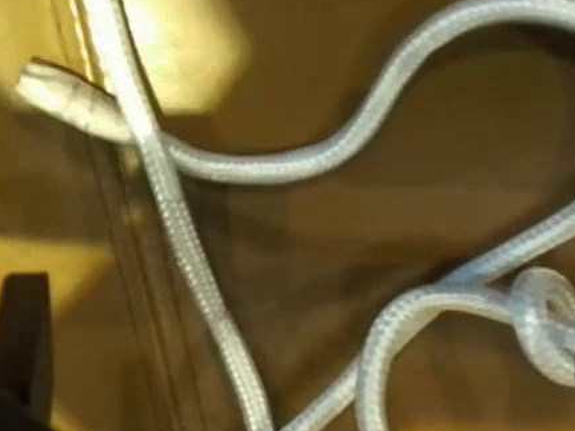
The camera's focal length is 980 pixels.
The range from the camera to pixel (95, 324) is 23.3cm.
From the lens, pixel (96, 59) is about 21.4cm away.
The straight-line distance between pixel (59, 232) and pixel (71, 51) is 4.3cm.
